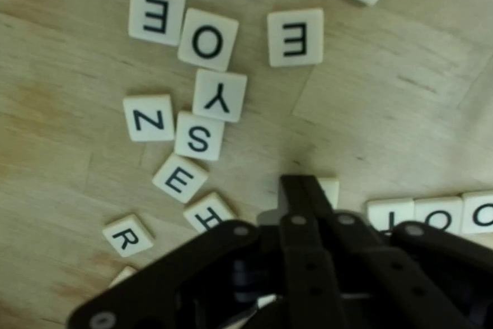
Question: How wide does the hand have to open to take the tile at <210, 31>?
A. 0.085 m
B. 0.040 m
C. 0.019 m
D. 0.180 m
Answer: C

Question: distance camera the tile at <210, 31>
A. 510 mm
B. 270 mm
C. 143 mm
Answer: C

